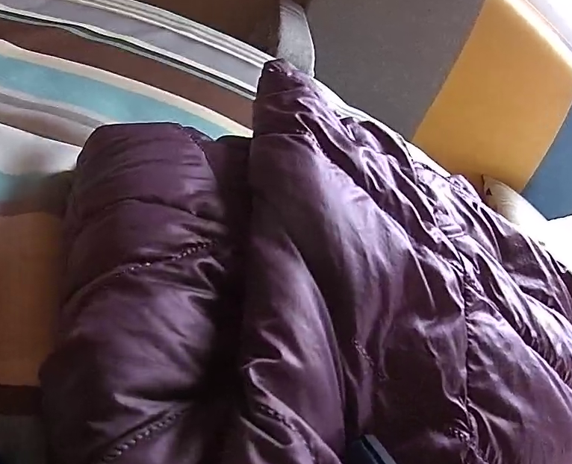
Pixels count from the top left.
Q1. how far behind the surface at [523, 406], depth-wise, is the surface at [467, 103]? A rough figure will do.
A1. 952 mm

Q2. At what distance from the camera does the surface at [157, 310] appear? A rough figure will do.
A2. 99 mm

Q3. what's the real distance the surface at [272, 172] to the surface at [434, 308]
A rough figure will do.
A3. 62 mm

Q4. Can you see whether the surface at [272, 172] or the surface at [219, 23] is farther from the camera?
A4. the surface at [219, 23]

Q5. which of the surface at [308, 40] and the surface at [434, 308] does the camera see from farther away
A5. the surface at [308, 40]

